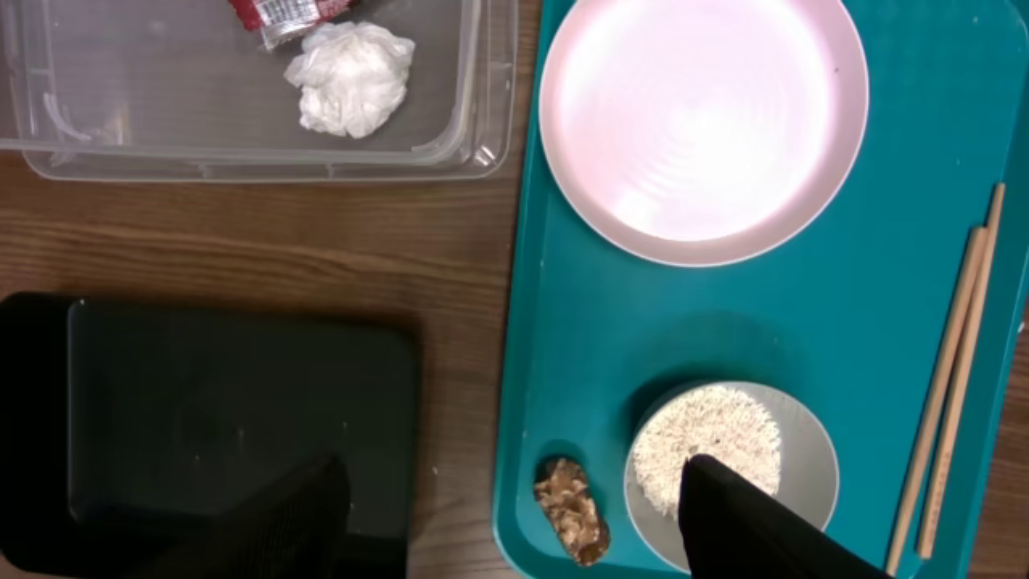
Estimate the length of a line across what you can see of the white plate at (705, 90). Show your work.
Actual span ≈ 18.5 cm
Opposite edges: (542, 133), (862, 133)
Apparent span = 862 - 542 = 320 px
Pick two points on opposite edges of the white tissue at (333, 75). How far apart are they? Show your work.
Actual span ≈ 7.4 cm
Opposite edges: (288, 66), (406, 90)
Apparent span = sqrt((406 - 288)^2 + (90 - 66)^2) = 120 px
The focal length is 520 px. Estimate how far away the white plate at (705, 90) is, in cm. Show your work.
Depth = focal length * actual span / apparent span = 520 * 18.5 / 320 = 30.1 cm
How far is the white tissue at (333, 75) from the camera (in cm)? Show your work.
Depth = focal length * actual span / apparent span = 520 * 7.4 / 120 = 32.1 cm
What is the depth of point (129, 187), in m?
0.349
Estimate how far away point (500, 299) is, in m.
0.344
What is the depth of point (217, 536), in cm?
6.2
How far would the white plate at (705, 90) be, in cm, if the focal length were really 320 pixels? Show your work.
Depth = focal length * actual span / apparent span = 320 * 18.5 / 320 = 18.5 cm
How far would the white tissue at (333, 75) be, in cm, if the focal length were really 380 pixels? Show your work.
Depth = focal length * actual span / apparent span = 380 * 7.4 / 120 = 23.4 cm
